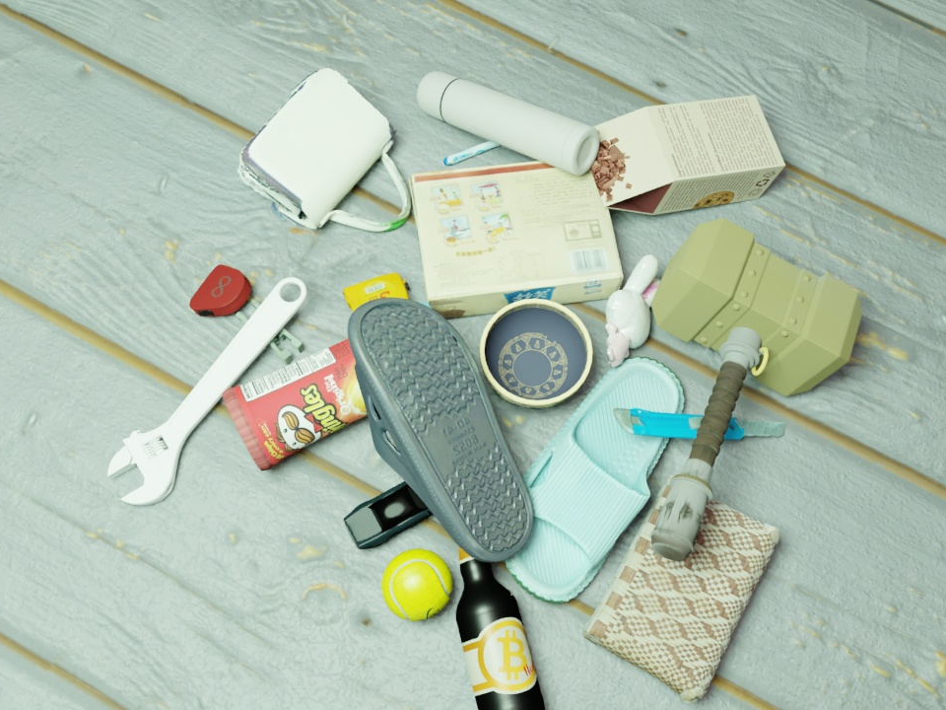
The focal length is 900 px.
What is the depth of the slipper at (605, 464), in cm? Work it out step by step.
Edges: (670, 369), (520, 585)
Physical span parallel to the image plane ≈ 25.9 cm
Span in pixels = √((670 − 520)² + (585 − 369)²) = 263 px
Distance = focal length × physical span ÷ span in pixels = 900 × 25.9 ÷ 263 = 88.6 cm
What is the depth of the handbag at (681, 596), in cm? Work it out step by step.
Edges: (725, 504), (642, 669)
Physical span parallel to the image plane ≈ 17.8 cm
Span in pixels = √((725 − 642)² + (669 − 504)²) = 185 px
Distance = focal length × physical span ÷ span in pixels = 900 × 17.8 ÷ 185 = 86.6 cm
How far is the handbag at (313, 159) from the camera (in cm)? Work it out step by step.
Edges: (276, 112), (404, 223)
Physical span parallel to the image plane ≈ 18.5 cm
Span in pixels = √((404 − 276)² + (223 − 112)²) = 169 px
Distance = focal length × physical span ÷ span in pixels = 900 × 18.5 ÷ 169 = 98.5 cm
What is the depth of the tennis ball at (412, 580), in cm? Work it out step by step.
Edges: (417, 548), (417, 621)
Physical span parallel to the image plane ≈ 6.7 cm
Span in pixels = 621 − 548 = 73 px
Distance = focal length × physical span ÷ span in pixels = 900 × 6.7 ÷ 73 = 82.6 cm
